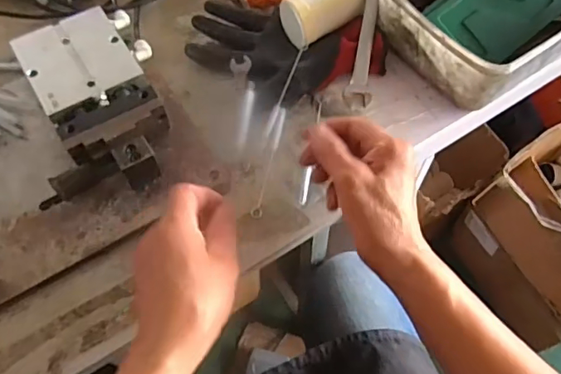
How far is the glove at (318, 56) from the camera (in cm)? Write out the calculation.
Edge pixels: (214, 46), (385, 65)
Actual span ~ 18.3 cm
Apparent span = sqrt((385 - 214)**2 + (65 - 46)**2) = 172 px
Focal length ~ 510 px
Depth = focal length * actual span / apparent span = 510 * 18.3 / 172 = 54.3 cm
